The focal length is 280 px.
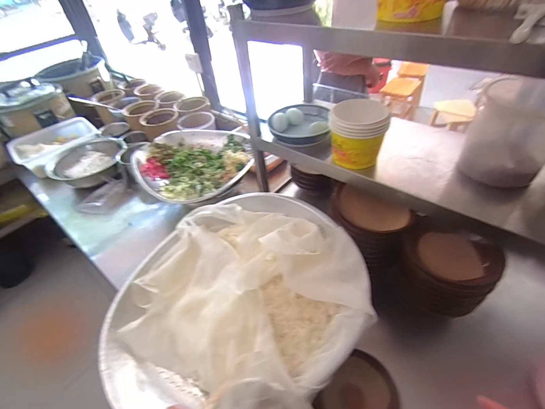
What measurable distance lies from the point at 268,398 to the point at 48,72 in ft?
8.136

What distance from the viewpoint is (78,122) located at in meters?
1.560

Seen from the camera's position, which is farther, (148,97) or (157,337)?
(148,97)

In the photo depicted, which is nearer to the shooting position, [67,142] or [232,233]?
[232,233]

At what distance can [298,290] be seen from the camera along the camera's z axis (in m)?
0.587

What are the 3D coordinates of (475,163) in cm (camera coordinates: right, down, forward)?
(42.3, -8.6, 59.2)

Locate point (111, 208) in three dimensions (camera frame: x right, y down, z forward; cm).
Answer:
(-63.4, 1.5, 111.9)

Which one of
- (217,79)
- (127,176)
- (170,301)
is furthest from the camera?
(217,79)

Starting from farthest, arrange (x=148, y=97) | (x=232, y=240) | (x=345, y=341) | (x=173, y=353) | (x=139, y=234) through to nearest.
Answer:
1. (x=148, y=97)
2. (x=139, y=234)
3. (x=232, y=240)
4. (x=173, y=353)
5. (x=345, y=341)

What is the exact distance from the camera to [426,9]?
450 mm

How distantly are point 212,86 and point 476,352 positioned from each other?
58.27 inches

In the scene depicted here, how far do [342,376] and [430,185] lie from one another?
1.458 ft

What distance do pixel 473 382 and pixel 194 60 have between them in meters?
1.616

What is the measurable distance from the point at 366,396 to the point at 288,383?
216 mm

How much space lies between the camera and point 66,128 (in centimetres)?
155.4

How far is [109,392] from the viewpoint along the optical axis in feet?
1.672

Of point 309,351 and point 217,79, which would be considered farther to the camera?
point 217,79

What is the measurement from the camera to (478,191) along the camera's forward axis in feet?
1.992

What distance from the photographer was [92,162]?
132.7 cm

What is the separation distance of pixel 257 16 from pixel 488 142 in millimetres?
566

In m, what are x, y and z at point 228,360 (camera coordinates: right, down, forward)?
(-0.081, 0.284, 0.519)

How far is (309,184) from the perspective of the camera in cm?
102.7

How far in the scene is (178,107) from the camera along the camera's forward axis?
1.376m
